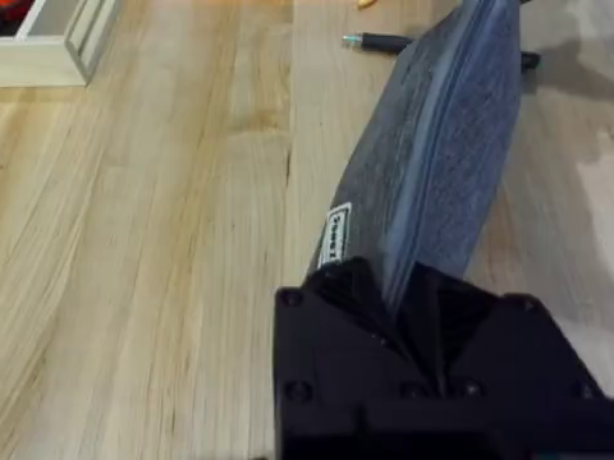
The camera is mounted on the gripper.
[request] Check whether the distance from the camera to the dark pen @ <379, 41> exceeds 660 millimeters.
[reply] No.
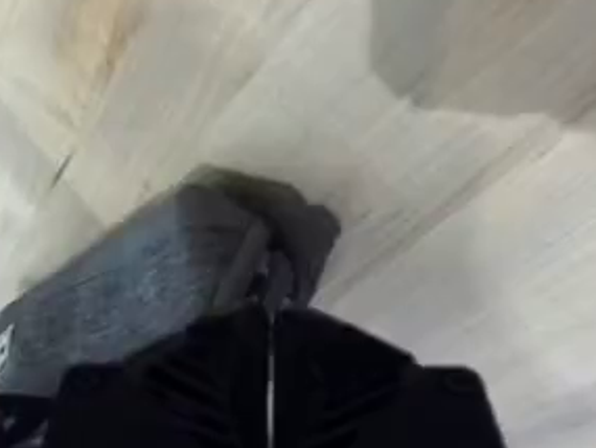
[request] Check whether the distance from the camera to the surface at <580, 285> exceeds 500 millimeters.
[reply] No.
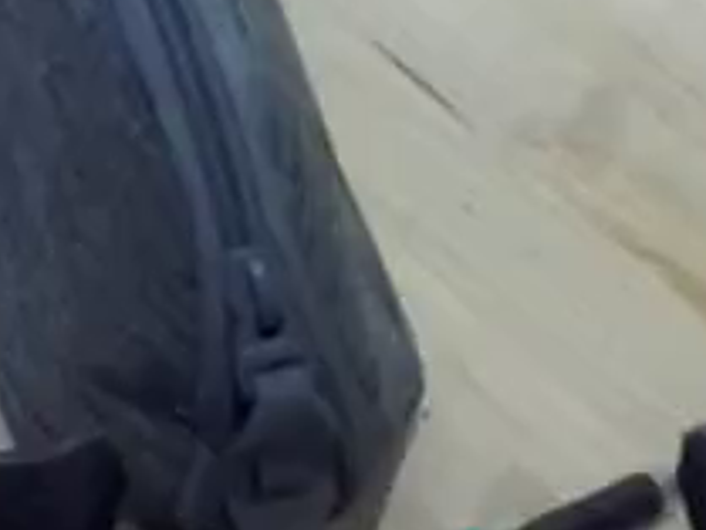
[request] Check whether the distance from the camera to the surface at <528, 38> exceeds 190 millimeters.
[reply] Yes.
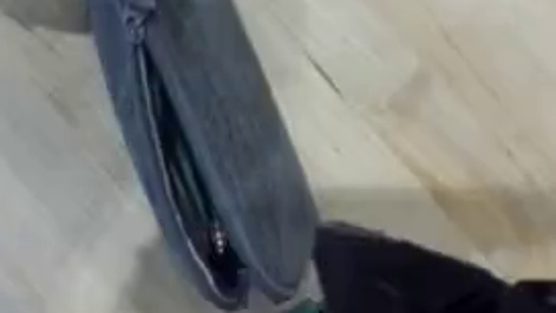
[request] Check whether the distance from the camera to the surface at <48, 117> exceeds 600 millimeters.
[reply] No.
